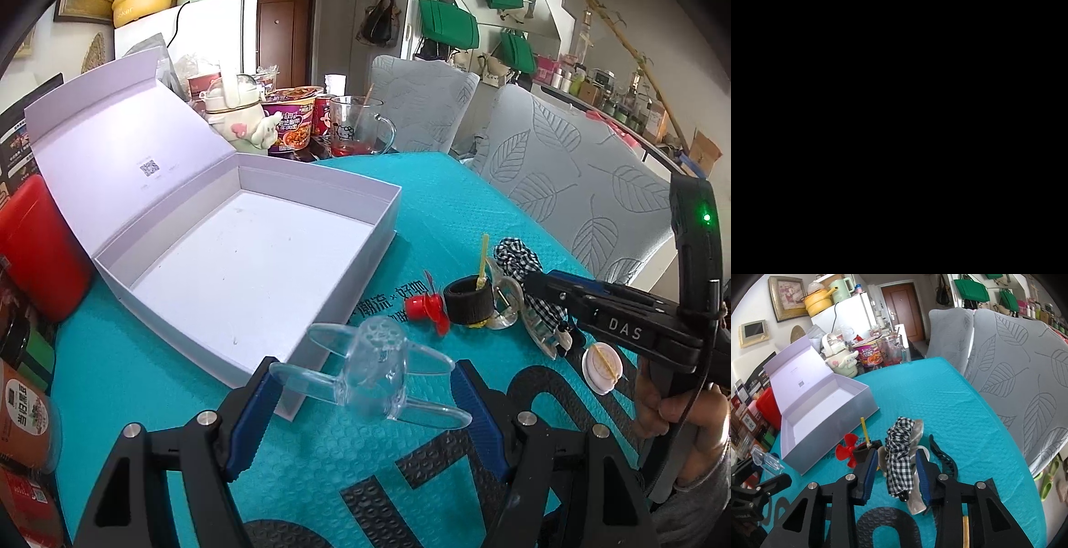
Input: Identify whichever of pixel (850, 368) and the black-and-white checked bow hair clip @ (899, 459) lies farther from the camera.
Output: Of pixel (850, 368) and the black-and-white checked bow hair clip @ (899, 459), the camera is farther from pixel (850, 368).
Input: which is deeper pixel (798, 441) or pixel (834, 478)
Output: From the camera's viewpoint, the farther of pixel (798, 441) and pixel (834, 478) is pixel (798, 441).
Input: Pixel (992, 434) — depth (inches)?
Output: From where the picture was taken, pixel (992, 434) is about 6 inches away.
